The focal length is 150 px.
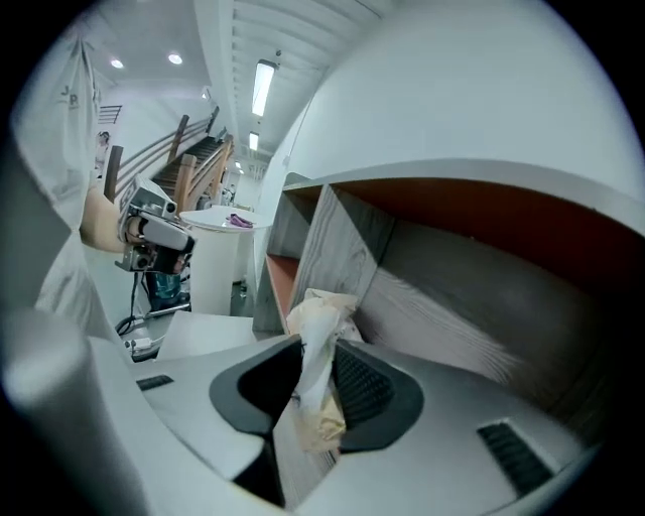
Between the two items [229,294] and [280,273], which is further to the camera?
[229,294]

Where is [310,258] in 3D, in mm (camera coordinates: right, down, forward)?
(-15, 4, 190)

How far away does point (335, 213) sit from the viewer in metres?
0.181

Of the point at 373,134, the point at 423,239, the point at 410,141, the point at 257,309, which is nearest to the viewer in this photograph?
the point at 423,239

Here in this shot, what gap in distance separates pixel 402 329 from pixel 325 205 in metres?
0.200

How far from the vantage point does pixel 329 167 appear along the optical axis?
0.494m

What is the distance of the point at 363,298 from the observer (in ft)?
0.865

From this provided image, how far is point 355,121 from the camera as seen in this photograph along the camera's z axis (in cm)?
39.0

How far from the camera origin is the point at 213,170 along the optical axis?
2.601 meters

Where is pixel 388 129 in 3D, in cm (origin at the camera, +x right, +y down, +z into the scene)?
(14.8, -28.4, 26.7)

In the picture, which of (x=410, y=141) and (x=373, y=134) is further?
(x=373, y=134)

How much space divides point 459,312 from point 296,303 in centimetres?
20.6

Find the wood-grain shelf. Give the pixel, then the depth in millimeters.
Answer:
[444,292], 152 millimeters

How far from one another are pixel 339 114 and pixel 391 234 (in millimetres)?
630

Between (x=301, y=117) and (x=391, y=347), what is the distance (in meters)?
1.897

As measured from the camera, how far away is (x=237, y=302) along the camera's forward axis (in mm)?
1204

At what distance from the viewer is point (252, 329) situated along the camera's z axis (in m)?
0.542

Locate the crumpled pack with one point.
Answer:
(315, 352)

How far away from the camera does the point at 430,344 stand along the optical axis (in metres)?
0.151
